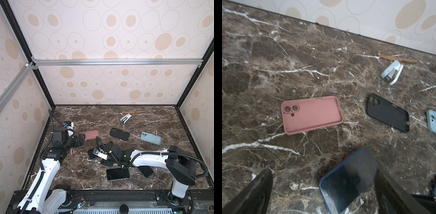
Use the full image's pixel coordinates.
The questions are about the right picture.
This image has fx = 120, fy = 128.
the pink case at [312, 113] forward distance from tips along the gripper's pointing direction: 7.9 in.
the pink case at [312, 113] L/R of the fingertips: Left.
